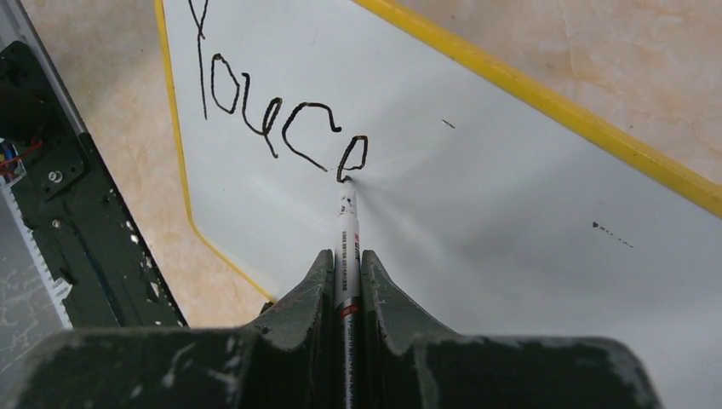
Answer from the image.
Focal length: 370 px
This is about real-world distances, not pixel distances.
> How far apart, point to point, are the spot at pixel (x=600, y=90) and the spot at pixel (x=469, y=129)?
About 0.26m apart.
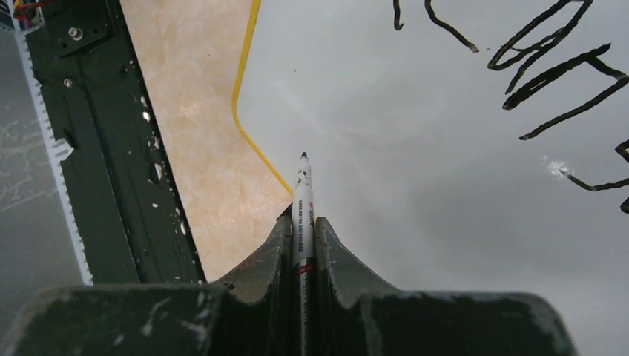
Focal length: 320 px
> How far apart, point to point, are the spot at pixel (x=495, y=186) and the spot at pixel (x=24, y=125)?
About 0.47m apart.
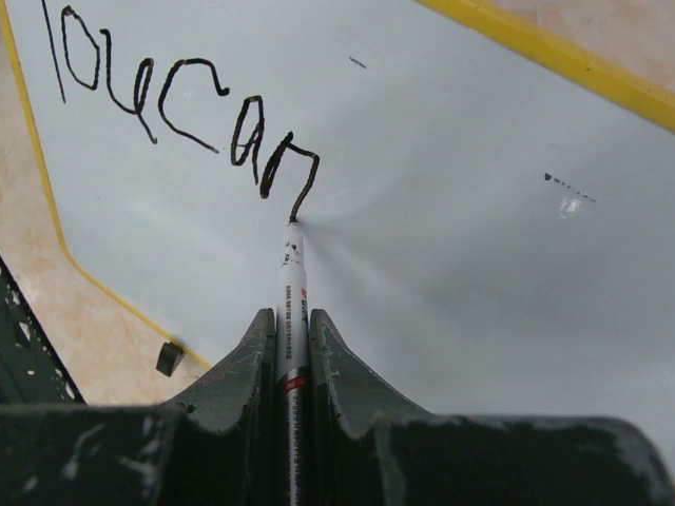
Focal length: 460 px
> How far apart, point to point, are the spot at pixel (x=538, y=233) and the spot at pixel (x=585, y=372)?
About 0.06m apart.
